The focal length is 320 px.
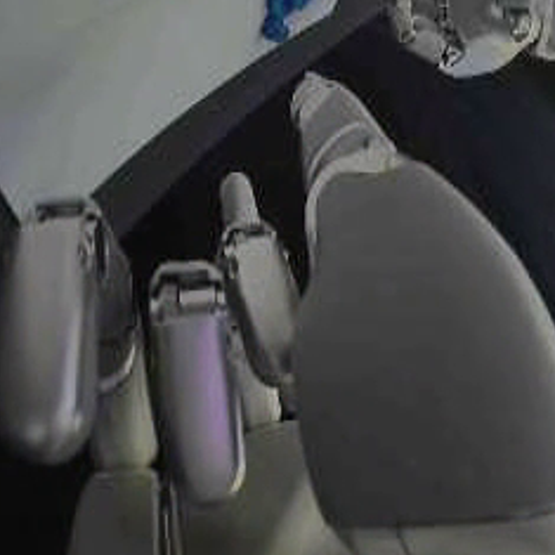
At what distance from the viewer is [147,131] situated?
212mm

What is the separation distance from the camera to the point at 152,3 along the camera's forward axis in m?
0.13

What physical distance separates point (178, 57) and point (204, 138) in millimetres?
135

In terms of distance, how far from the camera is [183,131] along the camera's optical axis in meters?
0.27

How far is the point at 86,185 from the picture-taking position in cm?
18.7

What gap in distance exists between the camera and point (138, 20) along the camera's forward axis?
0.436 feet

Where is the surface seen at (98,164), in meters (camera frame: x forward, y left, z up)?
(0.185, 0.117, 0.054)

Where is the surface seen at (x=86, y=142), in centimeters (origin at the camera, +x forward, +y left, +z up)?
(16.2, 11.3, 5.8)

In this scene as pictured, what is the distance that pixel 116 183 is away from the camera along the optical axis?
227mm

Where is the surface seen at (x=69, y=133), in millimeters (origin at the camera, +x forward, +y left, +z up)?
(145, 112, 57)

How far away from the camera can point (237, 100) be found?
323 mm

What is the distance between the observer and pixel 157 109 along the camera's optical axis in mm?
205

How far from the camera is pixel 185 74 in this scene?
20.4cm
